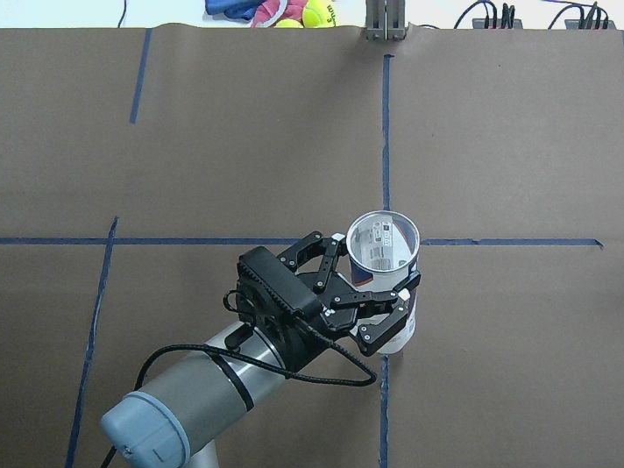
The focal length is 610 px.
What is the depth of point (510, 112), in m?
0.981
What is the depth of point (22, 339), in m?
0.838
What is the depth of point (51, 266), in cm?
88.2
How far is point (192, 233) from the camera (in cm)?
89.8
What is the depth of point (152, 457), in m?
0.505
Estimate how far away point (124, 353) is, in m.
0.829
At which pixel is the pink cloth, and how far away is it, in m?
(294, 9), 1.154 m
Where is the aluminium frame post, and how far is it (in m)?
(384, 18), 0.991 m
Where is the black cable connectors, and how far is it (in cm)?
(593, 17), 111.9 cm
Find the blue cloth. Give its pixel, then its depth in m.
(236, 10), 1.177 m
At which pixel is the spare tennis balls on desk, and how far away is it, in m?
(316, 13), 1.110 m
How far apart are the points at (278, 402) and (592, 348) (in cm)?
43.3
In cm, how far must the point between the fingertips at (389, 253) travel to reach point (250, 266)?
18.5
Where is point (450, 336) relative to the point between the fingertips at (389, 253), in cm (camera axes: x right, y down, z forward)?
8.2, 9.7, 18.1
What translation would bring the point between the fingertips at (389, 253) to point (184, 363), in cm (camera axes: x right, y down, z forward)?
-17.9, 10.9, -12.7
